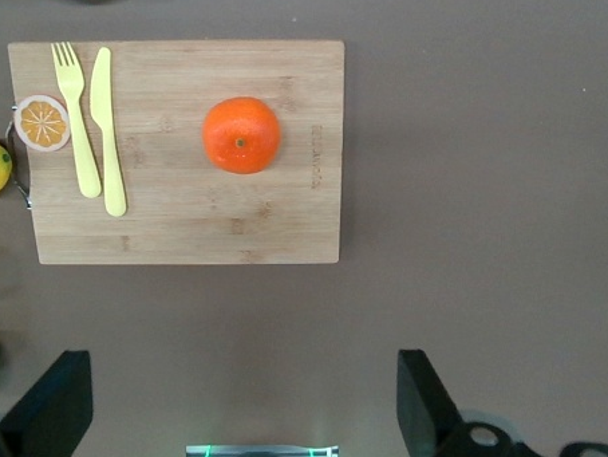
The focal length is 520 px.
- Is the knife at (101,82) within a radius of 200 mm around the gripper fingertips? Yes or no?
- no
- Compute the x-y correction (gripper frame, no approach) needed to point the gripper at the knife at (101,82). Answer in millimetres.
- You'd move 165 mm left and 113 mm up.
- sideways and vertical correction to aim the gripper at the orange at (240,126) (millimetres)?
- 25 mm left and 70 mm up, roughly.
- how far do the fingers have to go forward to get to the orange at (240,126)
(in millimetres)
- Something like 315 mm.
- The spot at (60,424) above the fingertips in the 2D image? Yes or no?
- No.
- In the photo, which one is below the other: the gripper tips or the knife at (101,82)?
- In the photo, the gripper tips are below the knife at (101,82).
